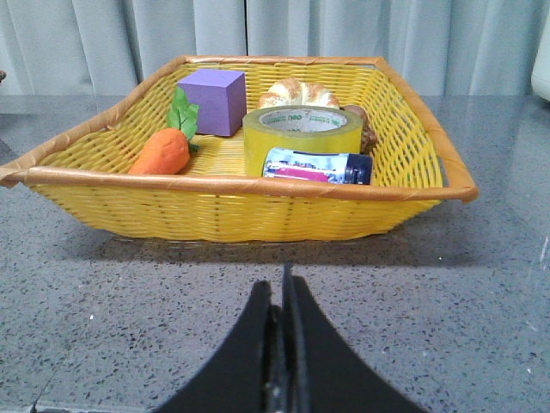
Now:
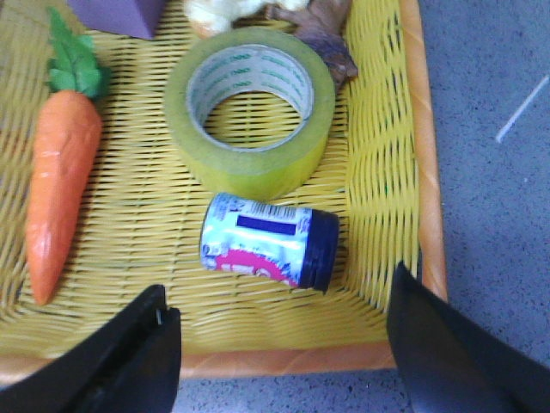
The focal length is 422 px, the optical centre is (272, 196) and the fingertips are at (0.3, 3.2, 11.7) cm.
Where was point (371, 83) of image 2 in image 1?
[388, 135]
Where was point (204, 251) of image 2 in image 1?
[267, 165]
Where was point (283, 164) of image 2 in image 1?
[327, 136]
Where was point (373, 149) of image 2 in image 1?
[395, 156]
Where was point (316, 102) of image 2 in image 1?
[349, 121]
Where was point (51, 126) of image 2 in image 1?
[159, 136]
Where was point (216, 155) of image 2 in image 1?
[278, 131]
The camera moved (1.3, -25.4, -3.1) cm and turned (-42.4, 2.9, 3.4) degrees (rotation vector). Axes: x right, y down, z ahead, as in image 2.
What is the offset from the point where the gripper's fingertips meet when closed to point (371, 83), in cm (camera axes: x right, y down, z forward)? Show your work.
In image 1: (388, 135)
Lens distortion: small
Without the rotation = (388, 135) rotated by (42.4, -2.9, -3.4) degrees = (404, -325)
Shift in y = -325 − 83 = -408 px
Pixels from centre = -325 − 196 = -521 px
Depth = (focal length × move down − pixels from centre × move ahead) / shift = (422 × (-25.4) − (-521) × (-3.1)) / (-408) = (-10718.8 − 1615.1) / (-408) = -12333.9 / (-408) = 30.2 cm
Right of the camera = (x − centre x) × depth / focal length = (371 − 272) × 30.2 / 422 = 7.1 cm
Down from the camera = (y − centre y) × depth / focal length = (83 − 196) × 30.2 / 422 = -8.1 cm
Offset = (right, down, depth) − fingertips = (7.1, -8.1, 30.2) − (0.3, 3.2, 11.7) = (6.8, -11.3, 18.5) cm
Between the fingers? no
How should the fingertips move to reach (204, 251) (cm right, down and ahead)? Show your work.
In image 1: (267, 165)
Lens distortion: small
Without the rotation = (267, 165) rotated by (42.4, -2.9, -3.4) degrees = (222, -249)
Shift in y = -249 − 251 = -500 px
Pixels from centre = -249 − 196 = -445 px
Depth = (focal length × move down − pixels from centre × move ahead) / shift = (422 × (-25.4) − (-445) × (-3.1)) / (-500) = (-10718.8 − 1379.5) / (-500) = -12098.3 / (-500) = 24.2 cm
Right of the camera = (x − centre x) × depth / focal length = (204 − 272) × 24.2 / 422 = -3.9 cm
Down from the camera = (y − centre y) × depth / focal length = (251 − 196) × 24.2 / 422 = 3.2 cm
Offset = (right, down, depth) − fingertips = (-3.9, 3.2, 24.2) − (0.3, 3.2, 11.7) = (-4.2, 0.0, 12.5) cm
Between the fingers? no
